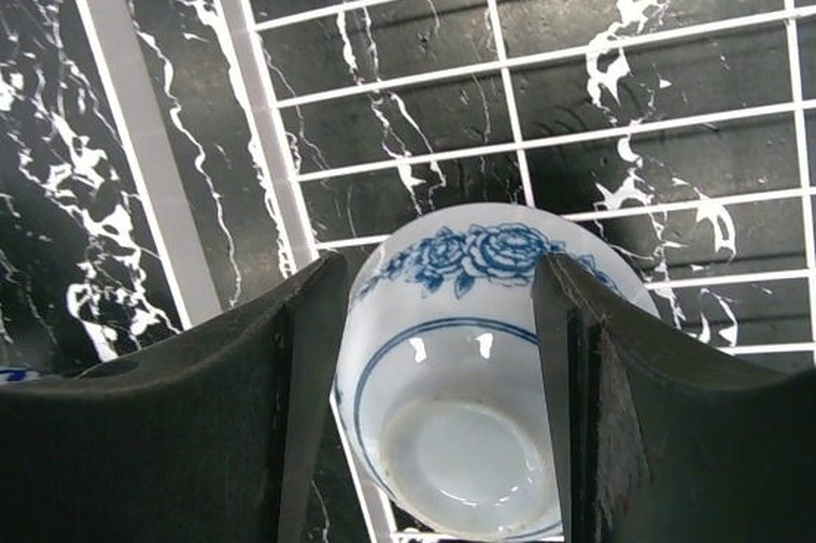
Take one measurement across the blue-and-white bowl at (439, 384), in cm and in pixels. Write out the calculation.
Actual size ≈ 9.4 cm
Edges: (411, 511), (542, 212)
Size in pixels = √((542 - 411)² + (511 - 212)²) = 326 px
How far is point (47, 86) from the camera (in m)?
0.27
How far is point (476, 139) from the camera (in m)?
0.24
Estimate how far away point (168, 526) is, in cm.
6.5
